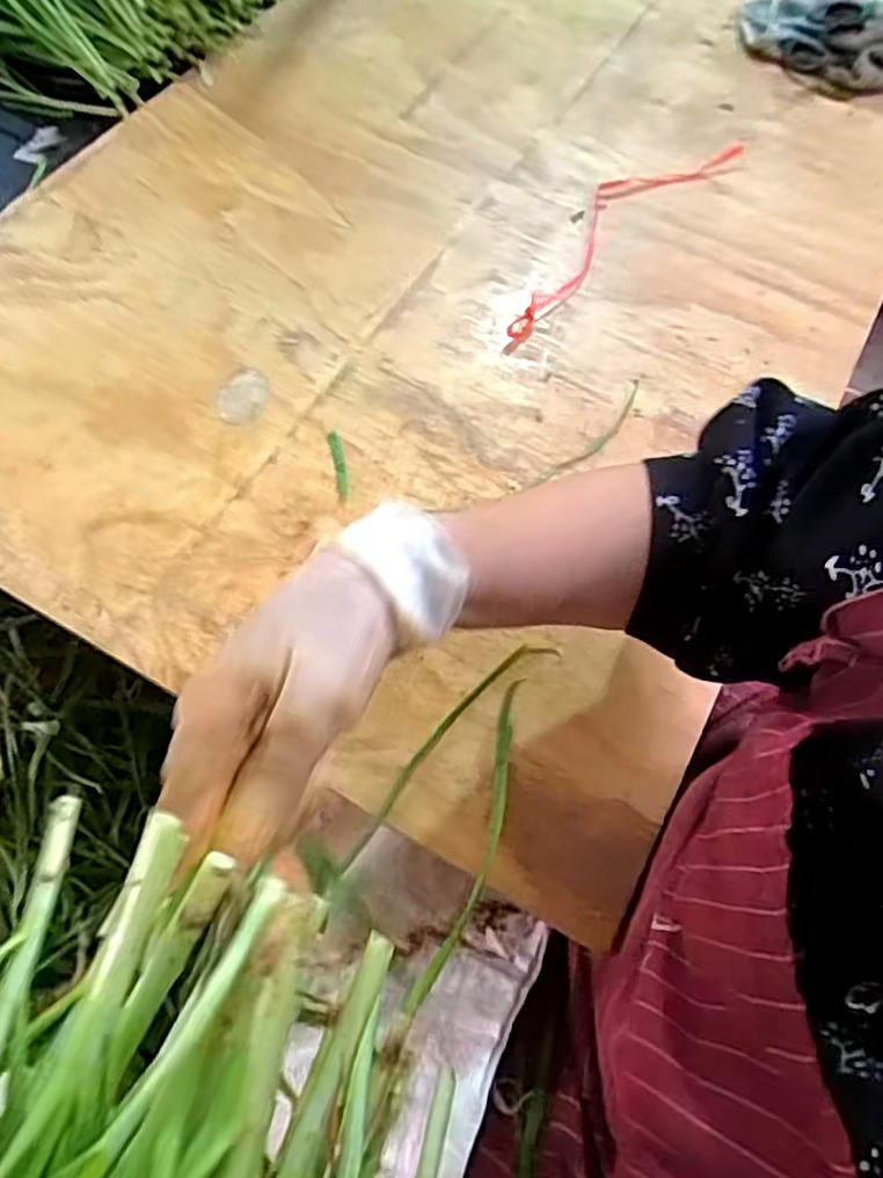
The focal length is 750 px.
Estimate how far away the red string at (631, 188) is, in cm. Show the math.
Edge pixels: (505, 348), (744, 144)
True span ≈ 24.6 cm
Apparent span = √((744 − 505)² + (348 − 144)²) = 314 px
Depth = focal length × true span ÷ apparent span = 750 × 24.6 ÷ 314 = 58.8 cm
